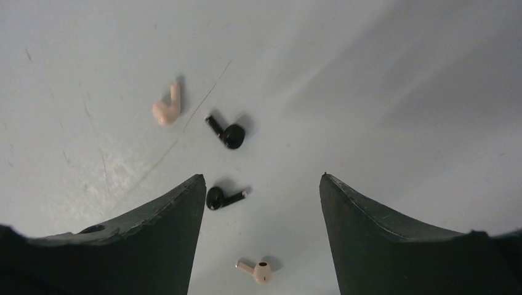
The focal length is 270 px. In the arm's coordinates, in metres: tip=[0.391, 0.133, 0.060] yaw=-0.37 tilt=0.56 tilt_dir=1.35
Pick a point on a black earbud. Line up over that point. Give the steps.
Black earbud: at (216, 200)
Going straight down, the gripper lands at: (268, 150)
Error right in the picture ≈ -0.040 m
Error up in the picture ≈ -0.040 m
Picture right, in the arm's axes = (cos(yaw), sin(yaw)) = (cos(-0.37), sin(-0.37)) = (0.932, -0.362)
Picture up, in the arm's axes = (-sin(yaw), cos(yaw)) = (0.362, 0.932)
Move = error right × picture right + error up × picture up = -0.040 × (0.932, -0.362) + (-0.040) × (0.362, 0.932) = (-0.052, -0.023) m
New position = tip + move = (0.391, 0.133) + (-0.052, -0.023) = (0.339, 0.110) m
Distance to move = √((-0.052)² + (-0.023)²) = 0.057 m
Lined up before moving (within 0.02 m)? 0.057 ≥ 0.02, so no
